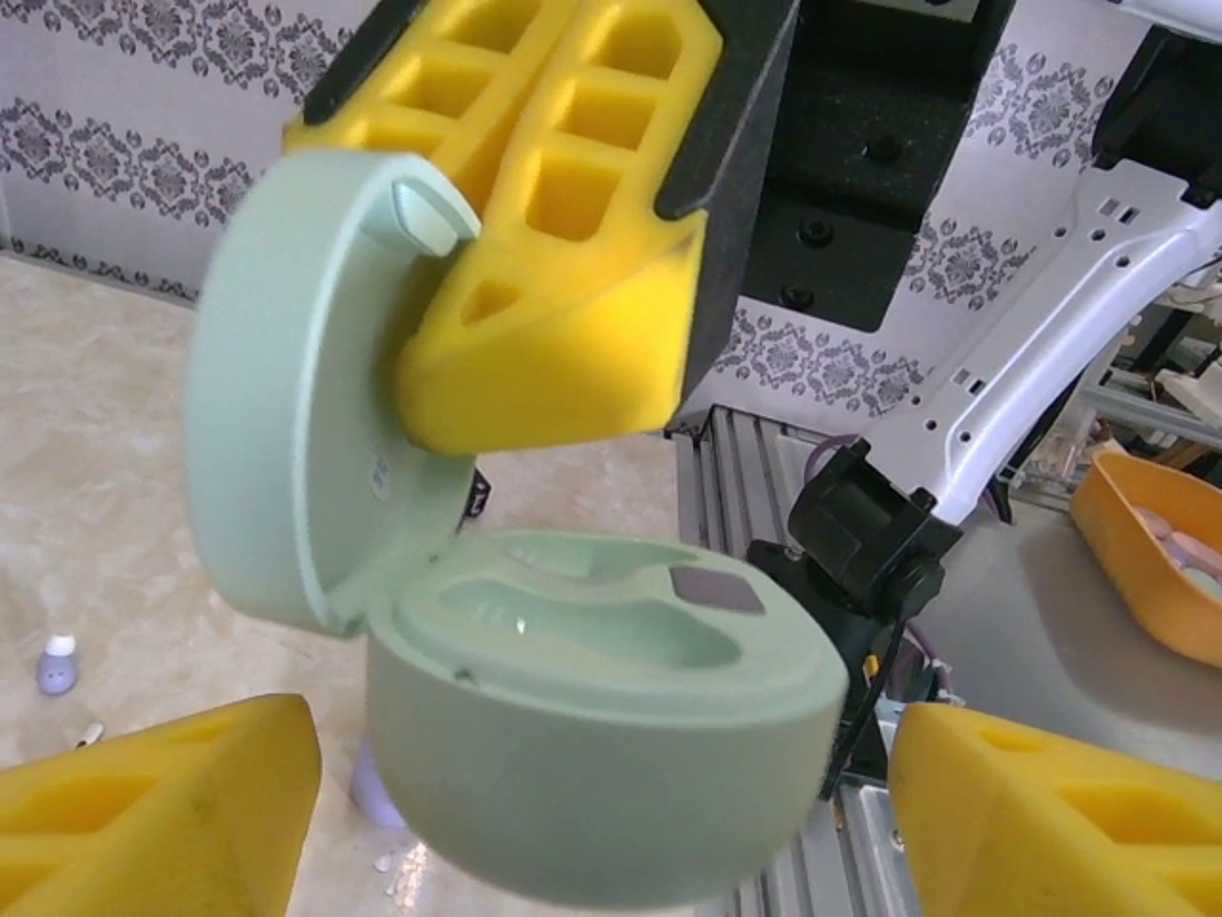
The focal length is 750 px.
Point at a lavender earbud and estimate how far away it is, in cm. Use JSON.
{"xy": [58, 665], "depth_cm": 34.6}
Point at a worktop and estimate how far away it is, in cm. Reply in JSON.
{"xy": [115, 480], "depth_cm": 46.6}
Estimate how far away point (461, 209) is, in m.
0.080
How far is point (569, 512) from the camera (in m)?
0.564
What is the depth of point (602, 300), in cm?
7.8
